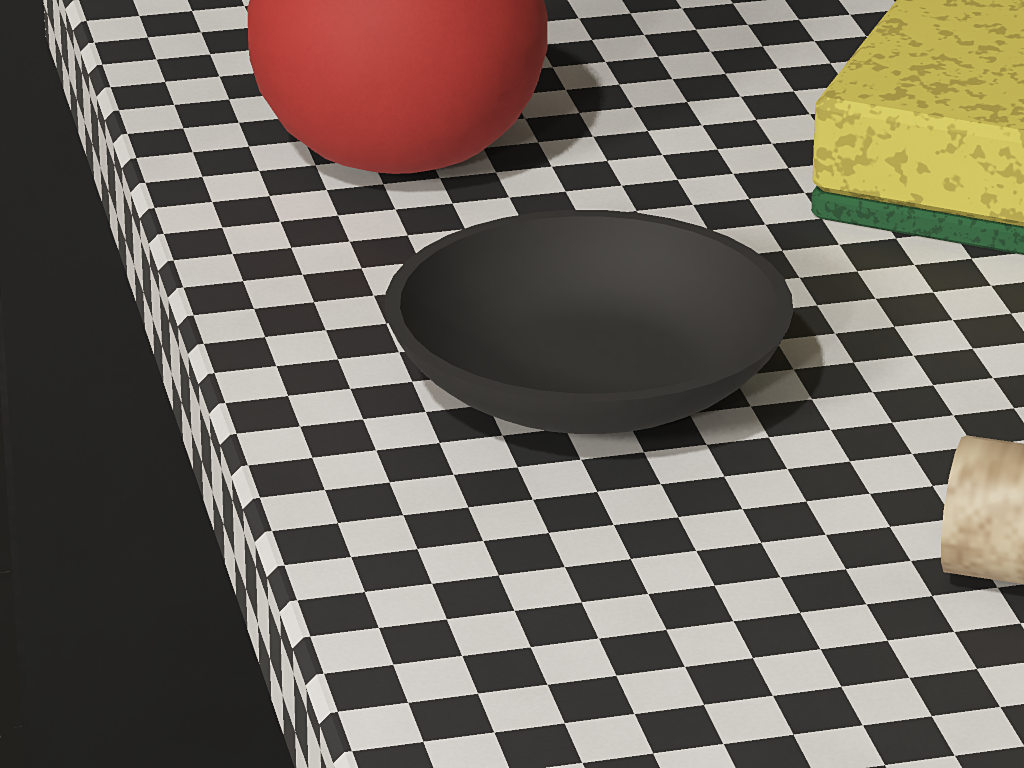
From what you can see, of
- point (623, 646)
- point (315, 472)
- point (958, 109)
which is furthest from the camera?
point (958, 109)

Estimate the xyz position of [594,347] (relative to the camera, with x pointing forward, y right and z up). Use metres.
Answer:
(0.828, 0.016, 0.007)

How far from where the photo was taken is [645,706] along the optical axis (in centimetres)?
72.4

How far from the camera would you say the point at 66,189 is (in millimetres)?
1110

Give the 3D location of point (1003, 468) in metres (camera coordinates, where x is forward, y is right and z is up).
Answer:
(0.746, 0.087, -0.015)

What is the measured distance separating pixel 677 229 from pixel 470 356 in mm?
51

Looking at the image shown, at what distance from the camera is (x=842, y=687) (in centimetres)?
72.9

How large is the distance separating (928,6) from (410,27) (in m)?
0.120

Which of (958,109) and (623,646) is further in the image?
(958,109)

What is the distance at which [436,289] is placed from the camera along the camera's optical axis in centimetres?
83.1

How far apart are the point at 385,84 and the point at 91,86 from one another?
0.105 metres

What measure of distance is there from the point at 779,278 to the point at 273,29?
12.8 cm

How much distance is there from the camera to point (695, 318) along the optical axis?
2.737 feet

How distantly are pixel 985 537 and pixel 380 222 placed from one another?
0.188 m

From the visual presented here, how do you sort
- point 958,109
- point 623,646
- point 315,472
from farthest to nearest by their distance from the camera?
1. point 958,109
2. point 315,472
3. point 623,646

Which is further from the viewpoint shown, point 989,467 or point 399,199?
point 399,199

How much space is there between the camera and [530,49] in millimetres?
885

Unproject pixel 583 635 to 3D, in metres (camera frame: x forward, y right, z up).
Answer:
(0.744, 0.013, -0.044)

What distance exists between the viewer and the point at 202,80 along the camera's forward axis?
945mm

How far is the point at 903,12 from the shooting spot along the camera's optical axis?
2.986 ft

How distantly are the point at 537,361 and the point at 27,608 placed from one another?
378 millimetres

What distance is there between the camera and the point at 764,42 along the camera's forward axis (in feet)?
3.160
